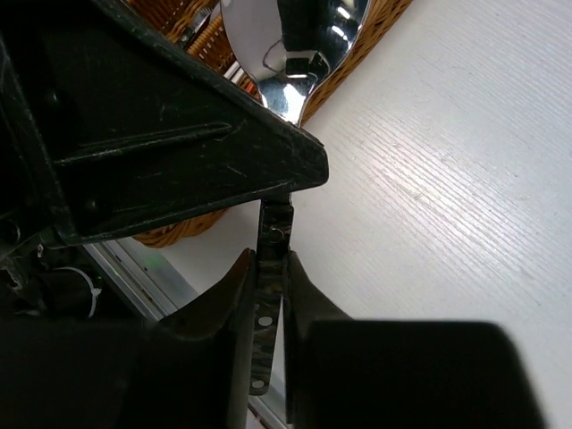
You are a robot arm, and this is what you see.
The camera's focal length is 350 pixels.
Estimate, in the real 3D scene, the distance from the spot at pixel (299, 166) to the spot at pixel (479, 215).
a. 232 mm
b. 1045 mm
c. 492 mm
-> a
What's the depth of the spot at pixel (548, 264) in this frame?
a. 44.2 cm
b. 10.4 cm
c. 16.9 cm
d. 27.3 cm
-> d
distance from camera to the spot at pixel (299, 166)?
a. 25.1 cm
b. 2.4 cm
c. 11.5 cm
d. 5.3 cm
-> c
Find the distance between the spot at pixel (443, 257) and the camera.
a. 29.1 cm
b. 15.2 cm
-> a
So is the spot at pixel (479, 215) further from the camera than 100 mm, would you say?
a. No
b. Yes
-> b
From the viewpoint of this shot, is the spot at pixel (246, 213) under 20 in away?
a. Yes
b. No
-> a
